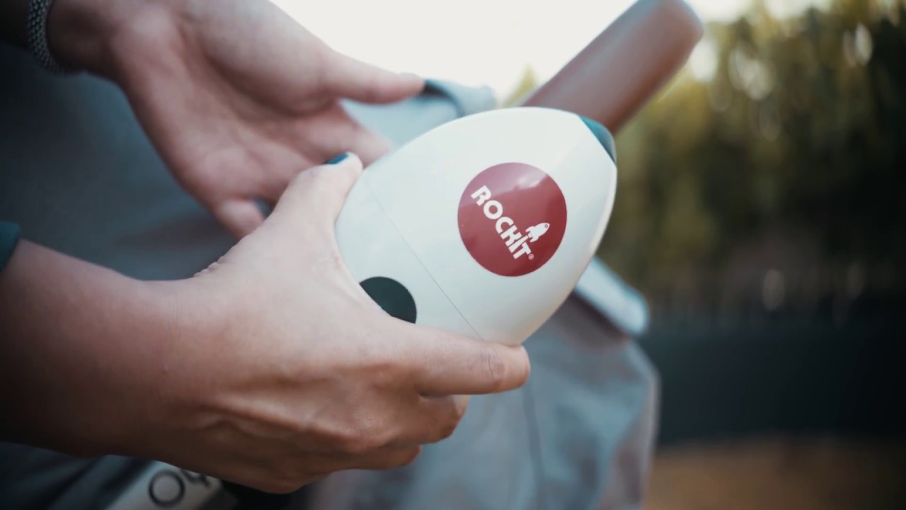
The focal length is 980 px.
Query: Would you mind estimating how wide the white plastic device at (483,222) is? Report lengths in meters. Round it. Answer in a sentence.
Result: From the image, the width of the white plastic device at (483,222) is estimated at 0.09 meters.
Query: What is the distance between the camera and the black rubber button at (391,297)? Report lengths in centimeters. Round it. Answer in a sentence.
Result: The estimated depth of the black rubber button at (391,297) from the camera is 38 centimeters.
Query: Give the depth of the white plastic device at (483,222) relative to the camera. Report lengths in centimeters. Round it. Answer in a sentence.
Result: The range from the camera to the white plastic device at (483,222) is 38 centimeters.
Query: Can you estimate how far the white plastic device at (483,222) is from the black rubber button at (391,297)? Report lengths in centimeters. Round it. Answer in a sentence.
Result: The straight-line distance between the black rubber button at (391,297) and the white plastic device at (483,222) is 5 centimeters.
